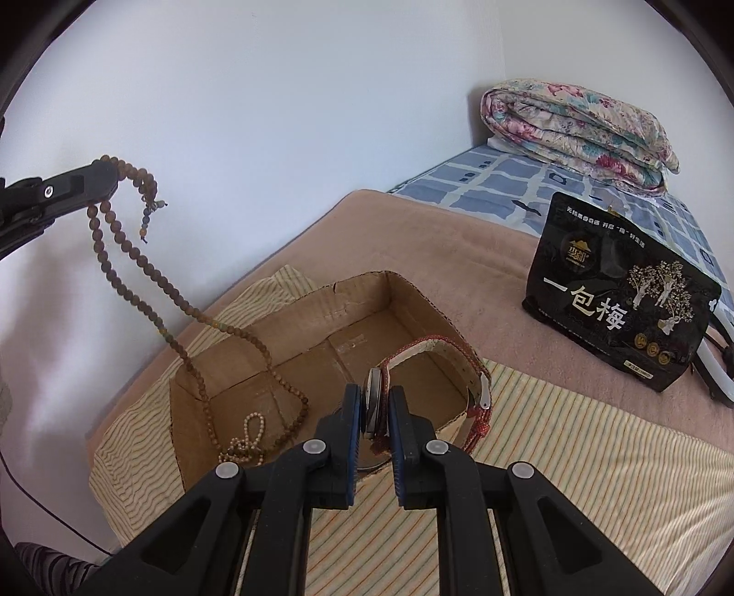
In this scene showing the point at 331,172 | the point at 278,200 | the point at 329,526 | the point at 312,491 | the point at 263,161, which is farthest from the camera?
the point at 331,172

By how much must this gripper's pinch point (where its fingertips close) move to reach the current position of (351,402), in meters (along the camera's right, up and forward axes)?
(-0.007, 0.006, -0.029)

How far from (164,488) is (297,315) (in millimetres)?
262

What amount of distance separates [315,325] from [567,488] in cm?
30.1

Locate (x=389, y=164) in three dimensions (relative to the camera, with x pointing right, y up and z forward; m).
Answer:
(0.049, 0.371, 0.607)

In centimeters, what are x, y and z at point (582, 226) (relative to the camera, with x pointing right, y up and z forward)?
(22.3, 9.6, 22.0)

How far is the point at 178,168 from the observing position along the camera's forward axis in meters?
0.28

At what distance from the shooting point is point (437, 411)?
9.61 inches

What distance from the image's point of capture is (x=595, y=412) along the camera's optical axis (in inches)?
8.07

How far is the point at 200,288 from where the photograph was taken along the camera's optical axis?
39.5 centimetres

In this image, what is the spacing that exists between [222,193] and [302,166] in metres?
0.16

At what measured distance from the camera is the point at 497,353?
0.919 feet

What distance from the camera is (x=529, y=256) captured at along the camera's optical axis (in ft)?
1.23

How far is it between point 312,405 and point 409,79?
0.73m

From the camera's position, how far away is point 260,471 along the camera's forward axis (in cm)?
6.8

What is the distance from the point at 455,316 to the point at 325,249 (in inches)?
9.39

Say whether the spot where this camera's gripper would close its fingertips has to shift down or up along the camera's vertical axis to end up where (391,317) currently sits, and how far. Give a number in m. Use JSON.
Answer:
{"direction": "up", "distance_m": 0.038}

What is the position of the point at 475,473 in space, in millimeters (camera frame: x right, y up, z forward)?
(28, -41, 62)

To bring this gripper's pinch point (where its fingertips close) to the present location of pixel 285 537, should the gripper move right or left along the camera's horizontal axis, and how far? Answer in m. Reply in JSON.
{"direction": "left", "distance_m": 0.018}

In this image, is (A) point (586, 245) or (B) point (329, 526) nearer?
(B) point (329, 526)

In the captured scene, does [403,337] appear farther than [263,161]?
No

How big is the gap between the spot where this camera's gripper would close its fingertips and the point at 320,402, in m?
0.15

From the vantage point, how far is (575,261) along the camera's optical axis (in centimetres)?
23.7

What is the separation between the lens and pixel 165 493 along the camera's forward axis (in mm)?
209

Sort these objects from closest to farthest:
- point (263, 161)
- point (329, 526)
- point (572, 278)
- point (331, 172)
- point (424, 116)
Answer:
point (329, 526)
point (572, 278)
point (263, 161)
point (331, 172)
point (424, 116)

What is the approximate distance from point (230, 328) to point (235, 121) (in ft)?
1.00
